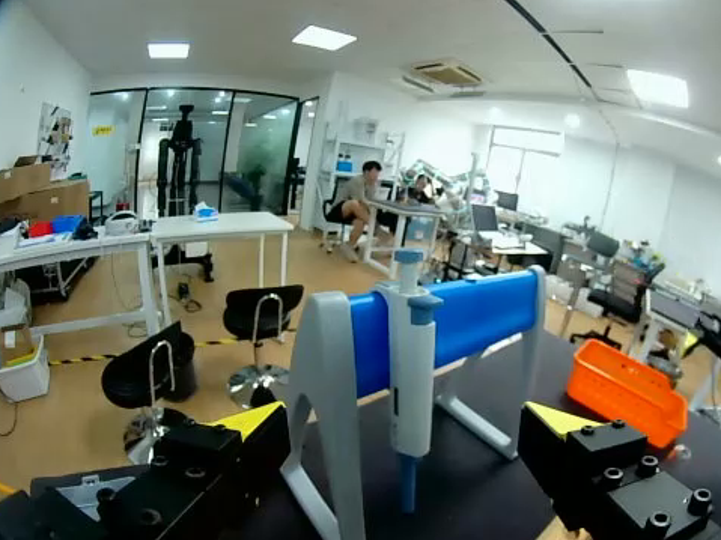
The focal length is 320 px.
<question>Of the two, point (387, 378) and point (310, 107), which is closest to the camera?</question>
<answer>point (387, 378)</answer>
<question>Distance from camera: which is greater, point (292, 190) or point (386, 263)?</question>
<answer>point (292, 190)</answer>
<question>If you stretched a string from point (574, 91) straight to point (432, 211), how long would it be? Answer in m. Leave out the unit.</question>
<answer>2.38</answer>
<question>At what distance from the camera does point (574, 91) appear? Answer in m. Leave out the unit.</question>
<answer>2.73</answer>
<question>What's the distance to point (629, 193) from the camera position? Answer in m. Leave out the unit.</question>
<answer>3.57</answer>
<question>How far into the scene is point (432, 211), counting from the camera? Answer in m. Leave out the unit.</question>
<answer>3.28</answer>
